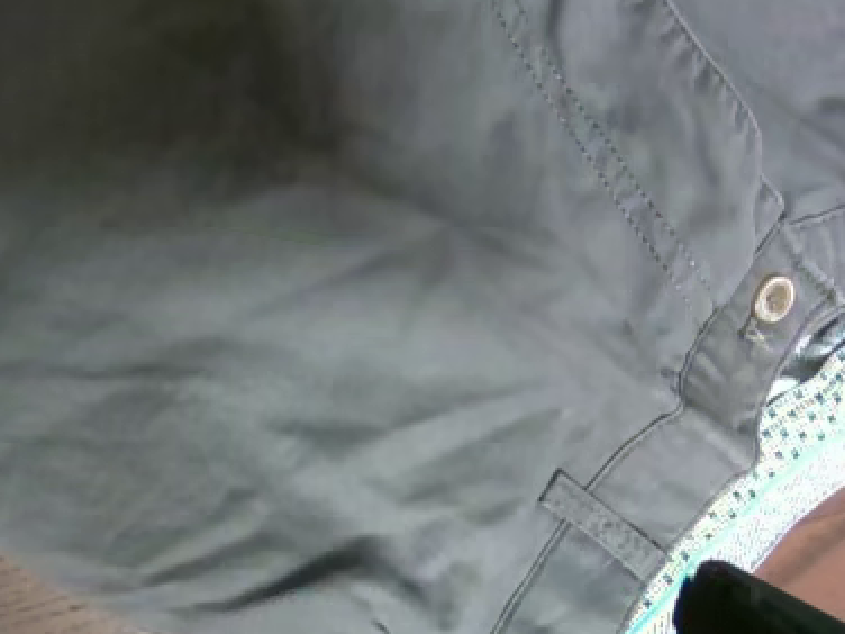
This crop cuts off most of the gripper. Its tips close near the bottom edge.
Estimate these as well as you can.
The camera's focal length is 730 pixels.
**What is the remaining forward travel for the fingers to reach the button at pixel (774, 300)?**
14.1 centimetres

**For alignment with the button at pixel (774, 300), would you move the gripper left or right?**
right

